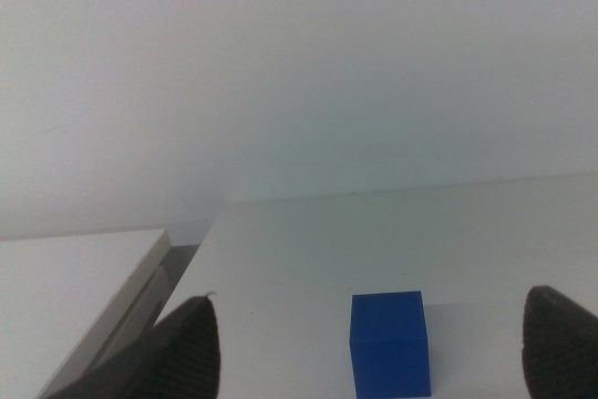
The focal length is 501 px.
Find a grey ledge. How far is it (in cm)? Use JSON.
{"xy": [122, 300], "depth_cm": 48.4}
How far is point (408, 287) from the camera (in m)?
0.448
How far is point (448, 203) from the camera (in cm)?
58.8
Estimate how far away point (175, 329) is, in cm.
9.7
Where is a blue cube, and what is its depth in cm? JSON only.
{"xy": [389, 341], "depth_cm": 30.9}
